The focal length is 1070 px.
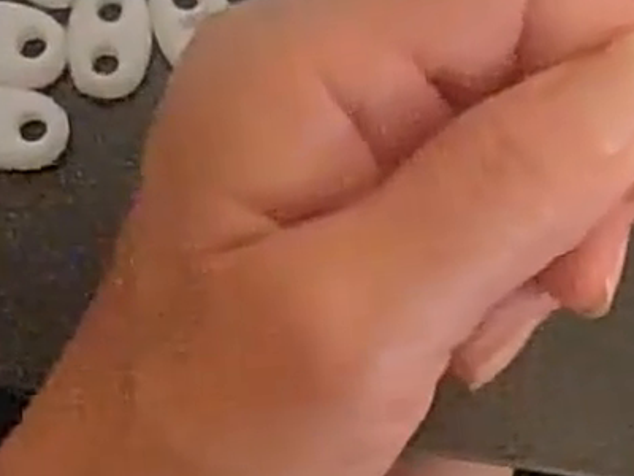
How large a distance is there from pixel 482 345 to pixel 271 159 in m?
0.056

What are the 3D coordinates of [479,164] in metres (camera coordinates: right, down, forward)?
(0.020, -0.009, 0.134)

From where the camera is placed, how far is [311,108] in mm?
140

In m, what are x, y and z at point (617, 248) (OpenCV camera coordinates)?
(0.047, 0.002, 0.166)

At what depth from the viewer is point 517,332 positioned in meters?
0.176

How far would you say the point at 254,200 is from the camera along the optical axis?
5.43 inches

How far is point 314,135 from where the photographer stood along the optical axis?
0.140m

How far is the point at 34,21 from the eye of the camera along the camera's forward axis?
20.6cm

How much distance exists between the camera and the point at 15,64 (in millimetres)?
205

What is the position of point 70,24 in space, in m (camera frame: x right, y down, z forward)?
(-0.046, -0.040, 0.208)

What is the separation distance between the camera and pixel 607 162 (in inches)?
5.64

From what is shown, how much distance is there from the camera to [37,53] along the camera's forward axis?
0.206 metres

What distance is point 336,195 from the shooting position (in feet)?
0.459
